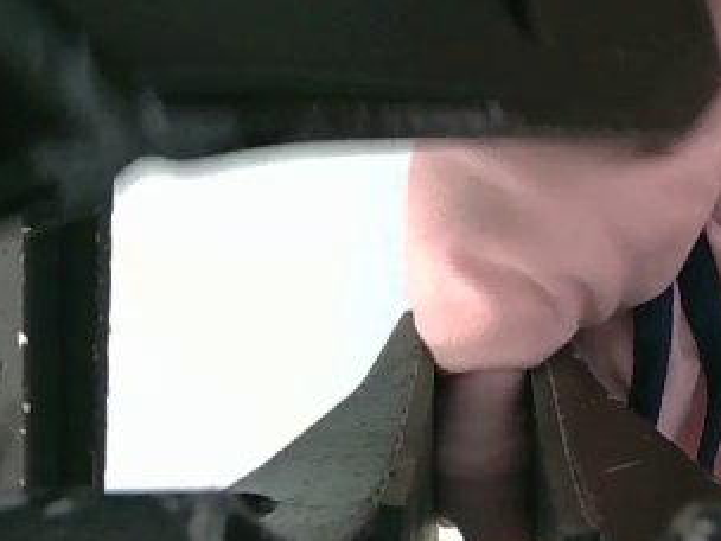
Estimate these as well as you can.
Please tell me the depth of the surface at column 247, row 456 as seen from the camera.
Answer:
approximately 21.3 cm
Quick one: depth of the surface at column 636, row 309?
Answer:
approximately 12.6 cm
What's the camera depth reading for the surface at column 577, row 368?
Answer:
approximately 11.3 cm
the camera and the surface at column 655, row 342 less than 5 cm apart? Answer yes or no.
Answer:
no
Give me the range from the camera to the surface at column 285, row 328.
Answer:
approximately 19.6 cm
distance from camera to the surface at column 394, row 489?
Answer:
approximately 8.2 cm
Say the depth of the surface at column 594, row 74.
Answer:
approximately 9.5 cm
